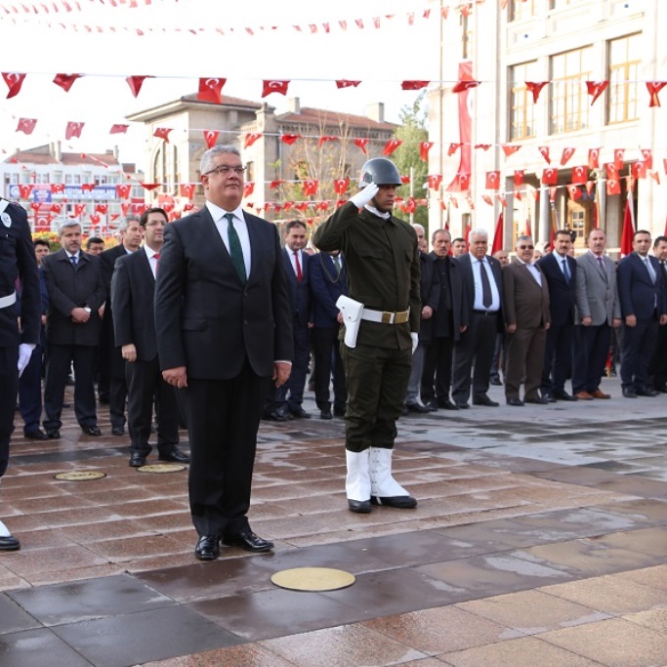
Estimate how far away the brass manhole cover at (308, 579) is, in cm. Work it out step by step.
Endpoints: (270, 579), (355, 579)
Actual size ≈ 38.3 cm
Apparent size = 355 − 270 = 85 px
Focal length ≈ 1000 px
Distance = focal length × actual size ÷ apparent size = 1000 × 38.3 ÷ 85 = 450.6 cm
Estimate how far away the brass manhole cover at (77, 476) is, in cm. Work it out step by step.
Endpoints: (54, 477), (105, 474)
Actual size ≈ 37.2 cm
Apparent size = √((105 − 54)² + (477 − 474)²) = 51 px
Distance = focal length × actual size ÷ apparent size = 1000 × 37.2 ÷ 51 = 729.4 cm
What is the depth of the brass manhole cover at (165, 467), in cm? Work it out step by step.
Endpoints: (138, 468), (187, 467)
Actual size ≈ 37.1 cm
Apparent size = √((187 − 138)² + (468 − 467)²) = 49 px
Distance = focal length × actual size ÷ apparent size = 1000 × 37.1 ÷ 49 = 757.1 cm
